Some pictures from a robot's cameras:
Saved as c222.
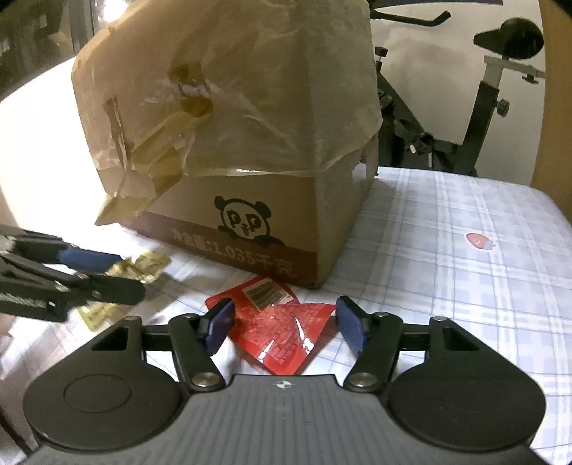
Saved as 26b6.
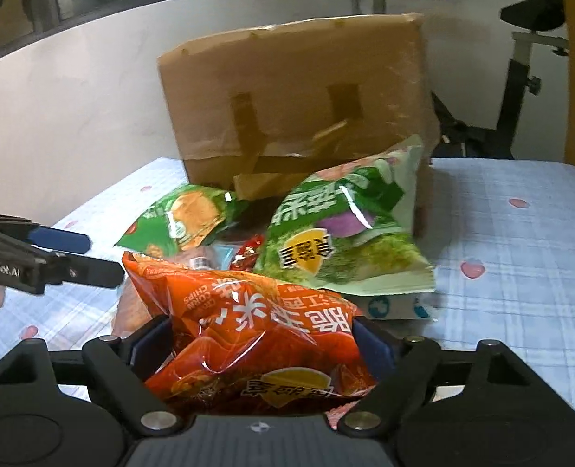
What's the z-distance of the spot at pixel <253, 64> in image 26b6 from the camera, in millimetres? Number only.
306
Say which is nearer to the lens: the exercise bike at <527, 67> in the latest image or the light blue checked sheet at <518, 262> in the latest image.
light blue checked sheet
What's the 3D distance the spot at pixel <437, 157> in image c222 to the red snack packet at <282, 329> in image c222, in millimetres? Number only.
845
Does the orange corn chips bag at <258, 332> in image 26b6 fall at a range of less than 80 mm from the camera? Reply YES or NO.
NO
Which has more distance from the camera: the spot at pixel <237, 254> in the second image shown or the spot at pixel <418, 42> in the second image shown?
spot at pixel <237, 254> in the second image shown
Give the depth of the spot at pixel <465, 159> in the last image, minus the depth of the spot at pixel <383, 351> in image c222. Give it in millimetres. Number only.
432
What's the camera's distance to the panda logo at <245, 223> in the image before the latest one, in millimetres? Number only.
175
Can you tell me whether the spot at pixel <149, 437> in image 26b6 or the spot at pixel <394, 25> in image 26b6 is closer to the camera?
spot at pixel <149, 437> in image 26b6
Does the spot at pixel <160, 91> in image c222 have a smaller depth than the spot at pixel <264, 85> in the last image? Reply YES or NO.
YES
